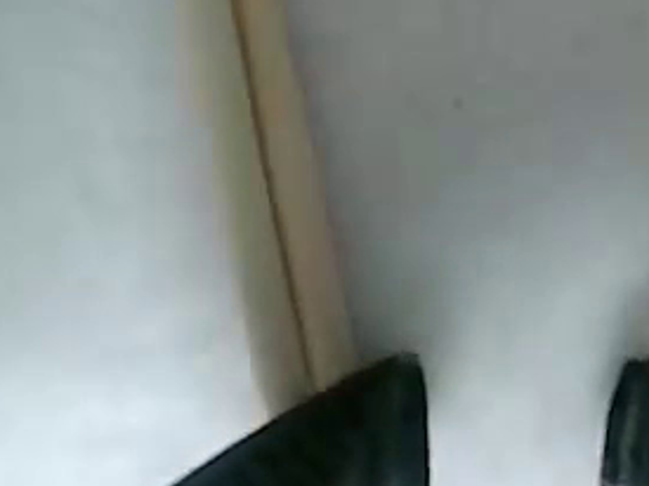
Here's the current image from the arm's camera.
From where this photo was taken, how far away is pixel (343, 404)? Answer: 12cm
From where this photo was taken, how far away is pixel (317, 451)? Answer: 11cm
From where this photo was taken, how far away is pixel (319, 456)? Answer: 11cm
From where this photo was taken, how far away is pixel (433, 251)? Answer: 12cm
From where this photo was taken, how far away is pixel (213, 180)? Answer: 12cm
From where this photo was taken, how far away is pixel (418, 220)? Answer: 11cm
What is the depth value of pixel (208, 194)? Answer: 12cm
